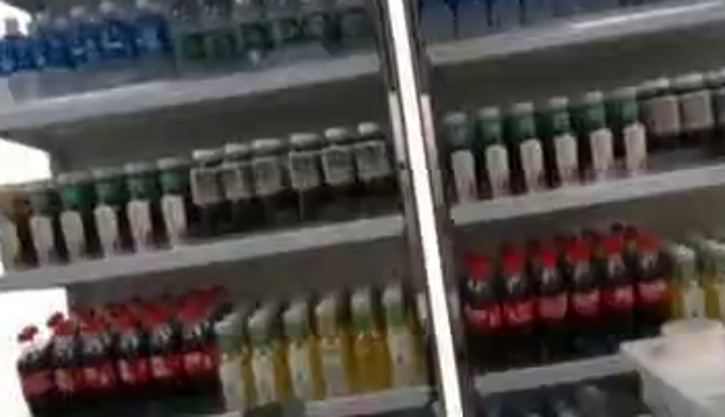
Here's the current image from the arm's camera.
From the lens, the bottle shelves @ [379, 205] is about 1.50m away.
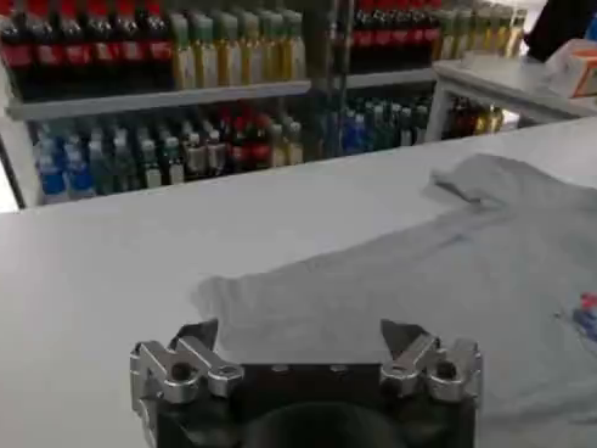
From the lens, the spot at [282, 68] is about 1.31m away.
